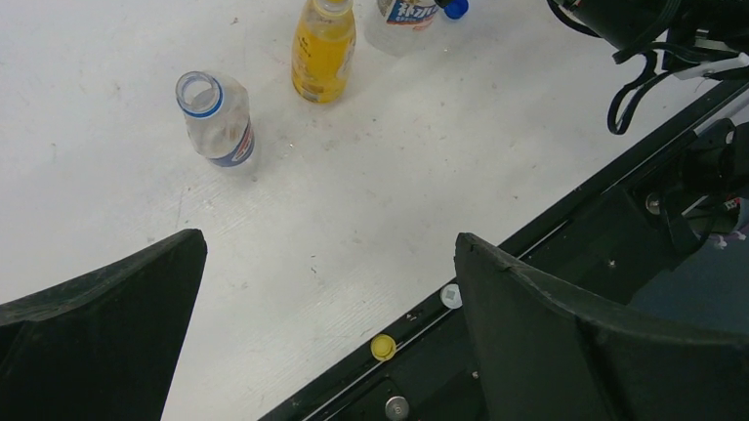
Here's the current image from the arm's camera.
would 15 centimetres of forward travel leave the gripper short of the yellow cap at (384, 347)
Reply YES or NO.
NO

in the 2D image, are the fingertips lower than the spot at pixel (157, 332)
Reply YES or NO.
NO

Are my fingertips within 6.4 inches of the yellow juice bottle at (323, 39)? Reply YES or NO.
NO

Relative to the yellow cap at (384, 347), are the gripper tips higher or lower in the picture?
higher

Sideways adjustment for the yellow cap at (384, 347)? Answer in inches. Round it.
2 inches to the right

